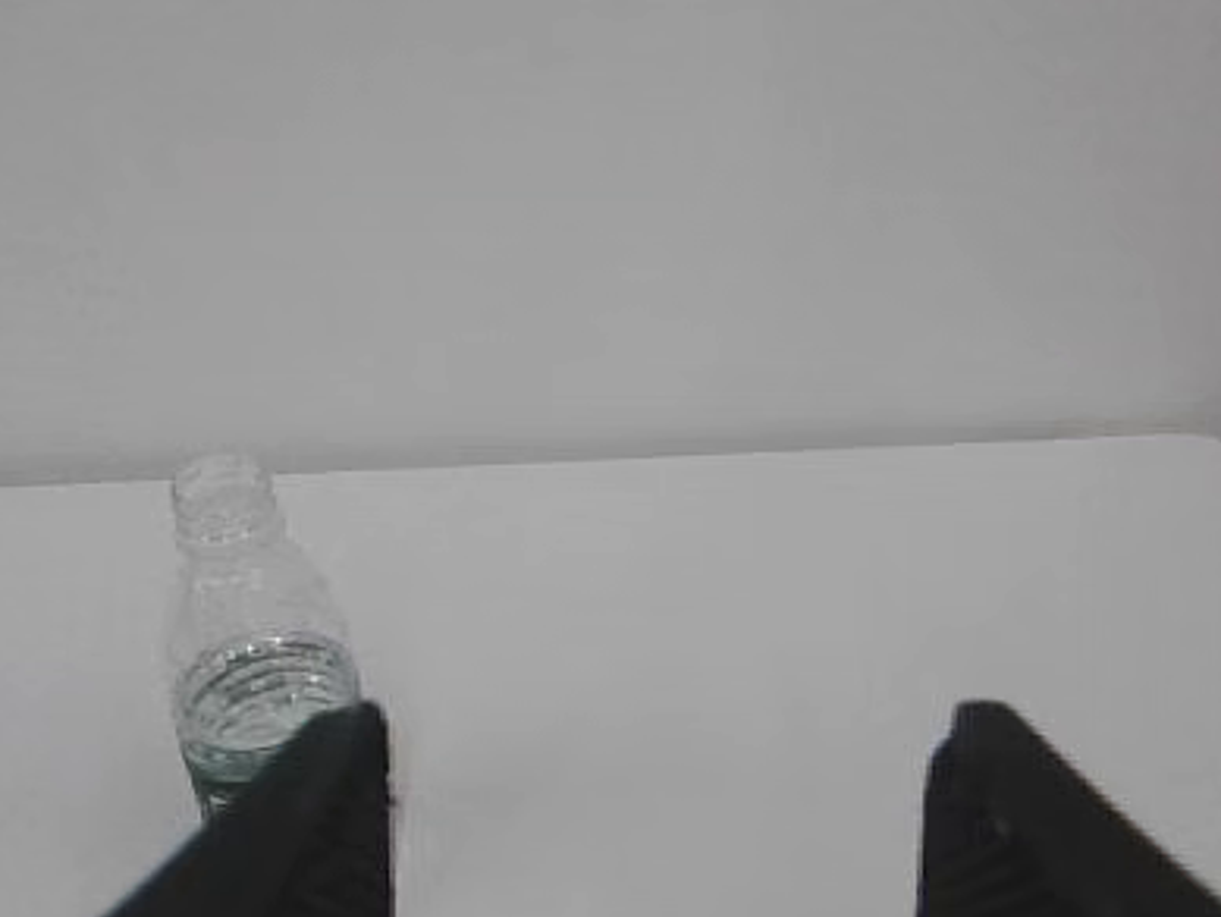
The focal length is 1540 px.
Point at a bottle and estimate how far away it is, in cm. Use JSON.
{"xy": [258, 657], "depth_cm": 48.0}
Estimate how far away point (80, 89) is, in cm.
67.6
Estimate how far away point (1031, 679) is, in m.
0.626
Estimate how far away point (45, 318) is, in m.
0.745
